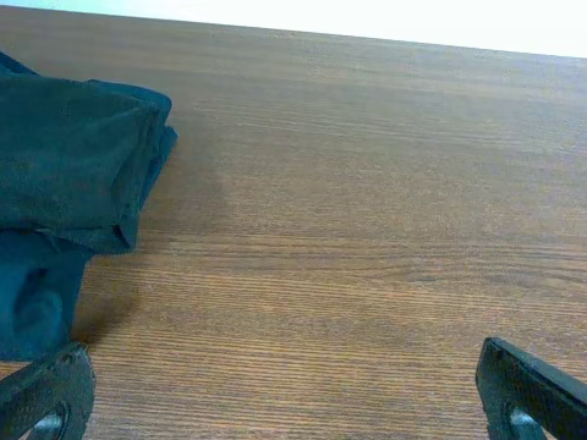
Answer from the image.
Check whether the dark navy fabric garment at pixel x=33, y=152 sits less than 8.9 cm away from the jaw tips. Return a boolean. false
